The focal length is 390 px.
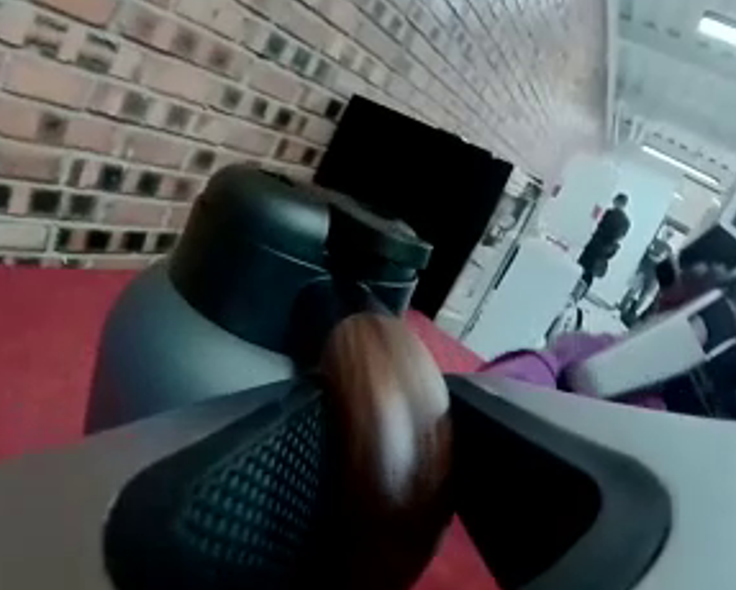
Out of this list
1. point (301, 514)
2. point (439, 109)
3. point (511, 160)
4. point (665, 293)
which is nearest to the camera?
point (301, 514)

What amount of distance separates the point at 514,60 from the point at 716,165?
4.701 meters

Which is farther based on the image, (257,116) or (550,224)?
(550,224)

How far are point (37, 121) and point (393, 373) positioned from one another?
0.590m

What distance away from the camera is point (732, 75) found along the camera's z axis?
219.3 cm

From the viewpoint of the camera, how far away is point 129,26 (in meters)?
0.395

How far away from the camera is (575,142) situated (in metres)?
3.150

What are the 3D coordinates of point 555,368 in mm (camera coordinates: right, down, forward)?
(104, 46, 214)

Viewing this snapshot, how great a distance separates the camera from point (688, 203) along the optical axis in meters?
4.347

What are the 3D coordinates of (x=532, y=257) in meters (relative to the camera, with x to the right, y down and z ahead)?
(0.715, -0.137, 1.622)

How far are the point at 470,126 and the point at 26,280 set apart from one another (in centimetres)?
141.5

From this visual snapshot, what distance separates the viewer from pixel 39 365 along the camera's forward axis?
0.817 feet

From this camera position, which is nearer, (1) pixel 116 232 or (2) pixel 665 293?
(2) pixel 665 293

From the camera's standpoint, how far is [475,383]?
101 mm

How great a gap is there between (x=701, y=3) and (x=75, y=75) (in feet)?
11.997

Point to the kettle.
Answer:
(214, 298)

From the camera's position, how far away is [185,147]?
59.4 cm

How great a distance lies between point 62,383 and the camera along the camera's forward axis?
0.252 meters
